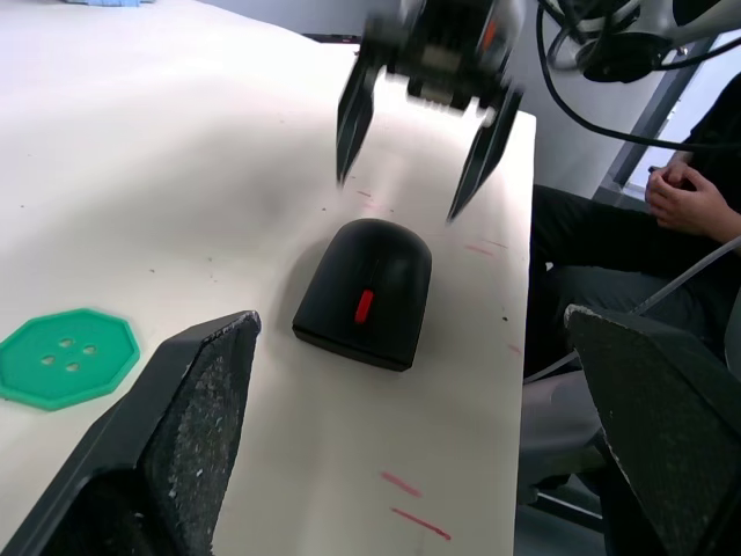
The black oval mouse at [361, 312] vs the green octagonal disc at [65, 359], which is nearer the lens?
Looks like the green octagonal disc.
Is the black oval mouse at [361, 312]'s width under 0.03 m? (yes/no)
no
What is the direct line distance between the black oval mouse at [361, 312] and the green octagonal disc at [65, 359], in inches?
About 4.7 in apart.
